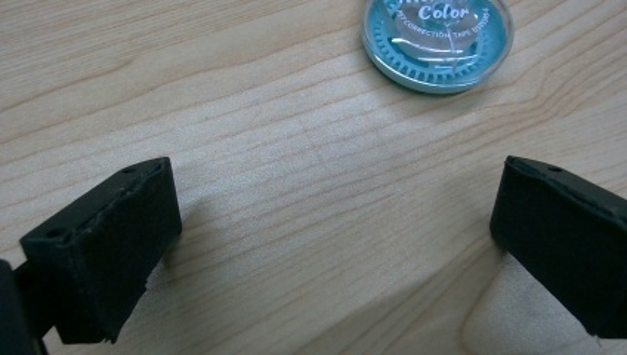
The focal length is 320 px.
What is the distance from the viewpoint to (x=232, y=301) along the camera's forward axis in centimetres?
8.7

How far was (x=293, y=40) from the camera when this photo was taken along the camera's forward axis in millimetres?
122

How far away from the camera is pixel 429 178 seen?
0.10 m

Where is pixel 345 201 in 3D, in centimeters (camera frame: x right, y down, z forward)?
(1.0, 0.7, 9.8)

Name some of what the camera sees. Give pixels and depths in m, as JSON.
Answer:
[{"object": "dispenser", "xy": [435, 37], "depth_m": 0.107}]

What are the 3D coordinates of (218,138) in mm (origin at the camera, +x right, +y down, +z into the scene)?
(-32, -13, 106)

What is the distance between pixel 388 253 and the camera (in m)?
0.09

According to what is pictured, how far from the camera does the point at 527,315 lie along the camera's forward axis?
8.7 centimetres

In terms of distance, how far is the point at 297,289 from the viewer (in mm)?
89

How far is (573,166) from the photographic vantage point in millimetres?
104

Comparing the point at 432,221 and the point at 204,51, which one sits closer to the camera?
the point at 432,221

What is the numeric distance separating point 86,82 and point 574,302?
6.08 inches

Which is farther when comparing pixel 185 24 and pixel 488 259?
pixel 185 24

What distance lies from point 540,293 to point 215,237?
0.307ft

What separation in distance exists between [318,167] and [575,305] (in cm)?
7.0

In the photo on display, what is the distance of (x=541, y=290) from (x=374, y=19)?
101mm

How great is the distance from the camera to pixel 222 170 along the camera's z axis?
0.10m
